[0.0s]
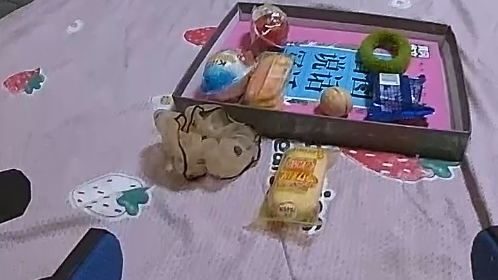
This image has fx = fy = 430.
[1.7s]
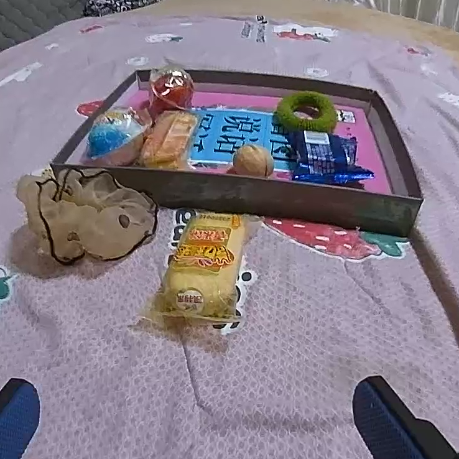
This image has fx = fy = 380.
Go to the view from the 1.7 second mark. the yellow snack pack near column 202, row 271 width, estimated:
3.9 centimeters.
